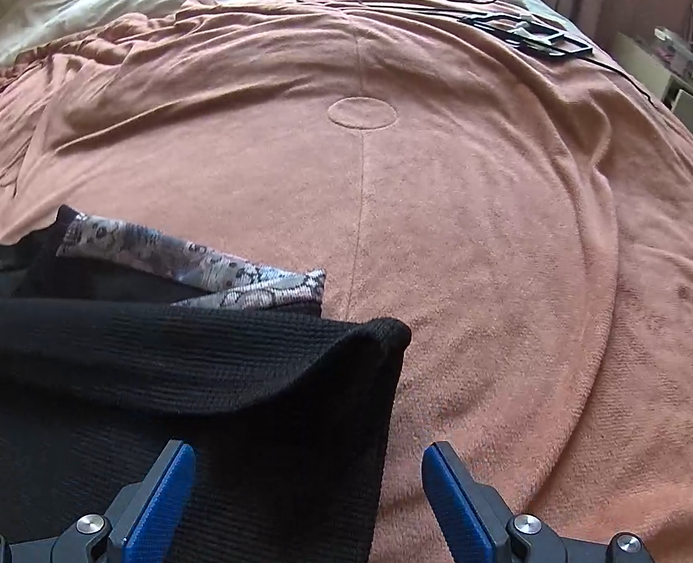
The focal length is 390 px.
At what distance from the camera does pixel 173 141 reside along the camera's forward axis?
0.310 meters

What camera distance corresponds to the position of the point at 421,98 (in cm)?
31.7

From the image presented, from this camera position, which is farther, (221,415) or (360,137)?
(360,137)

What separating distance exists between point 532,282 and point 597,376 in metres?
0.065

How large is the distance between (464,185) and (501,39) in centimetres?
24.6

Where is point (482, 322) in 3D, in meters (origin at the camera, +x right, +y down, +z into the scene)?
(0.071, 0.019, 0.203)

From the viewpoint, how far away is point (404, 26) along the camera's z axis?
367mm

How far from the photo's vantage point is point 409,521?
0.148 meters

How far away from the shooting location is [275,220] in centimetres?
24.7

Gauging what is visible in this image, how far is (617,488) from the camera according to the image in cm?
15.7

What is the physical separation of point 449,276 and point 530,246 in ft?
0.198

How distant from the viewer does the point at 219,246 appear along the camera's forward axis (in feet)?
0.775

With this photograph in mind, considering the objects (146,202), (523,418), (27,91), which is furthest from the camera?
(27,91)

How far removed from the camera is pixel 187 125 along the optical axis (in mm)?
320

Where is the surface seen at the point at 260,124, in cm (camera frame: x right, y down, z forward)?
(-6.6, -13.1, 30.9)

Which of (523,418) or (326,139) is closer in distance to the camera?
(523,418)

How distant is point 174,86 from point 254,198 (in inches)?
8.13

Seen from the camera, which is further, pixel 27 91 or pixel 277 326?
pixel 27 91

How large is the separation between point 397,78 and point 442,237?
0.596 ft

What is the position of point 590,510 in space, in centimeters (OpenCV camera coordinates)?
(12.8, 10.7, 15.4)

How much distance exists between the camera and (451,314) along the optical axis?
0.676 ft

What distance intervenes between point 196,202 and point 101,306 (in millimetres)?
112

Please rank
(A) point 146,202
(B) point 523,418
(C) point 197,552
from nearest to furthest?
(C) point 197,552, (B) point 523,418, (A) point 146,202
